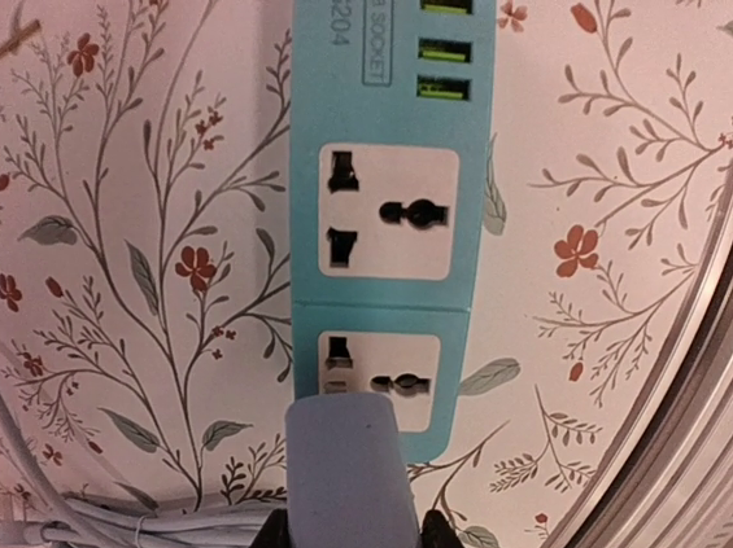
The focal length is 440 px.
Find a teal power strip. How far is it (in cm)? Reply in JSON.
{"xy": [392, 74], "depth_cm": 9.4}
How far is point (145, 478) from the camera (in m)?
0.188
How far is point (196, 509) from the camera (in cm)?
19.5
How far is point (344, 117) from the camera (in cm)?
9.8
